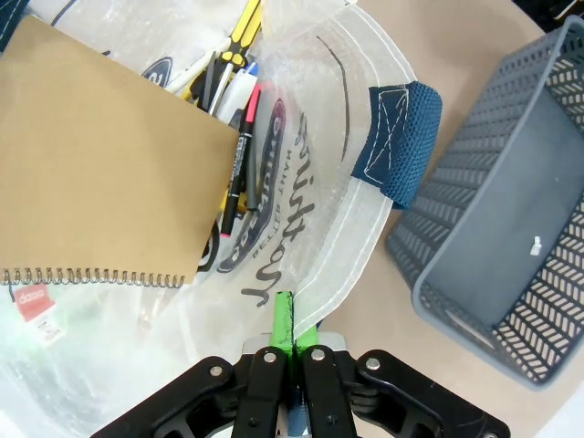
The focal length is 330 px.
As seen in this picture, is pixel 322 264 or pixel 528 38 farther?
pixel 528 38

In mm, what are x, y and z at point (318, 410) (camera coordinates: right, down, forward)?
(7, 48, 76)

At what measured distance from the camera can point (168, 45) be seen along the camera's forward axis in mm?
290

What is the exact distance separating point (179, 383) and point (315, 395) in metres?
0.04

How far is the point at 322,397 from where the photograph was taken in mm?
80

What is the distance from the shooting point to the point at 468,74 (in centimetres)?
28.0

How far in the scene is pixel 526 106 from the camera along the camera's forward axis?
17.7 cm

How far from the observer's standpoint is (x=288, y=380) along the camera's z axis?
0.328ft

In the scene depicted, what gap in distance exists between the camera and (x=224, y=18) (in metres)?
0.28

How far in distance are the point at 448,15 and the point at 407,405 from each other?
0.35 m

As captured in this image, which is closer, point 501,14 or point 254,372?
point 254,372

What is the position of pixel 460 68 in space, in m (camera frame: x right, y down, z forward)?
(0.172, -0.161, 0.280)

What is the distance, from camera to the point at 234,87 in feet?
0.83

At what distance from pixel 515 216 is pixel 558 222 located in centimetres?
7.8

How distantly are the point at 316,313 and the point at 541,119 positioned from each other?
0.34m

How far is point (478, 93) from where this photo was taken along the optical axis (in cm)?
28.5

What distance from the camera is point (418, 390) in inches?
3.22

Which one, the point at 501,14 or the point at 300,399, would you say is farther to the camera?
the point at 501,14

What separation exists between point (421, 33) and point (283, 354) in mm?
318

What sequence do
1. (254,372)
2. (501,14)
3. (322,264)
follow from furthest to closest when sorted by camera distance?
(501,14) → (322,264) → (254,372)

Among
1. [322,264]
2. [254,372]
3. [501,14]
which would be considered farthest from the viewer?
[501,14]

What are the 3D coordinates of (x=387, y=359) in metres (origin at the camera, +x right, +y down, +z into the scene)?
(0.030, 0.043, 0.096)

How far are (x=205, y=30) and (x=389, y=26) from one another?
184 mm
